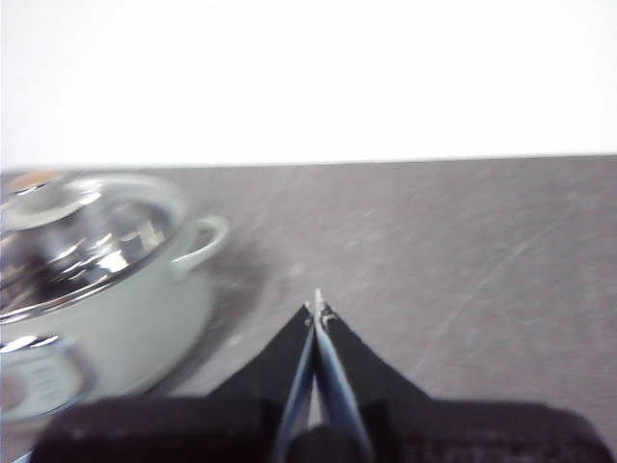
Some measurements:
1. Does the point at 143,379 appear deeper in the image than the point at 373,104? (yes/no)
no
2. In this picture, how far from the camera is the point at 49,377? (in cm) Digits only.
32.6
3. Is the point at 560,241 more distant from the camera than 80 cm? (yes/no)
no
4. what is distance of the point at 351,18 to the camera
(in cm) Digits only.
66.8
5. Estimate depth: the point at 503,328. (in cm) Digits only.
42.4
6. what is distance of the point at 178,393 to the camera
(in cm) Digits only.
40.3
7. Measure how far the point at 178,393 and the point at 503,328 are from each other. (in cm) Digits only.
31.4
